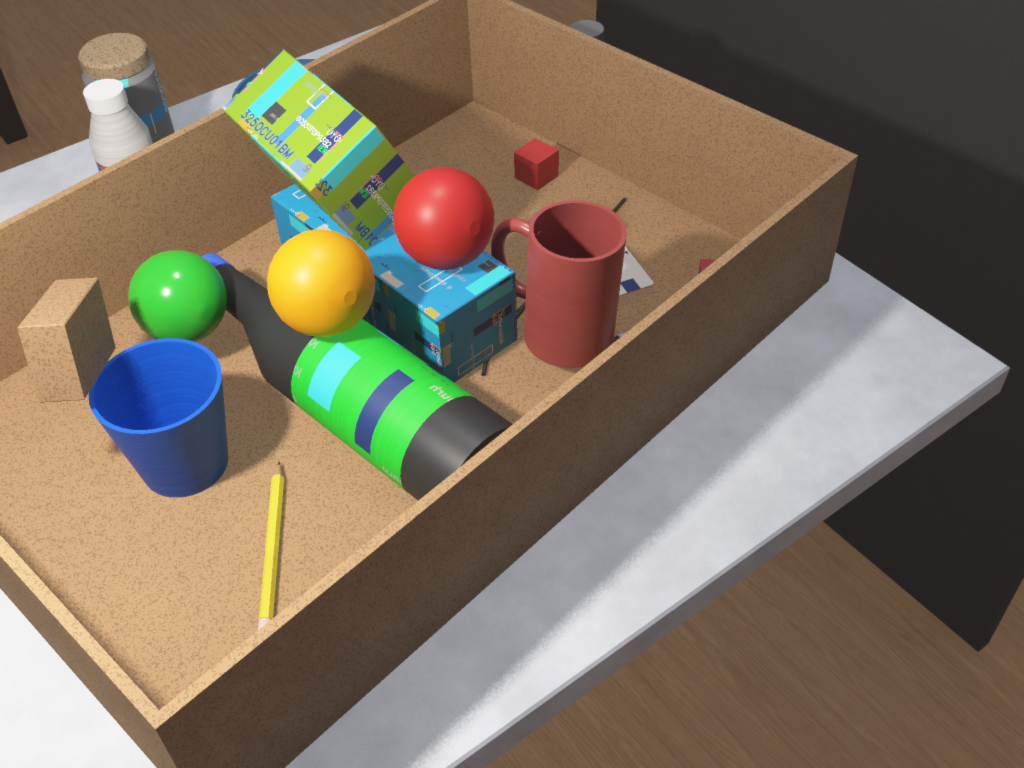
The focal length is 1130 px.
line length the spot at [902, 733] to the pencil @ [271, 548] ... 0.88 m
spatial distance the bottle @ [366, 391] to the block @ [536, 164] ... 0.33 m
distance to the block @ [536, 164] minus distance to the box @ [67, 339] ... 0.29 m
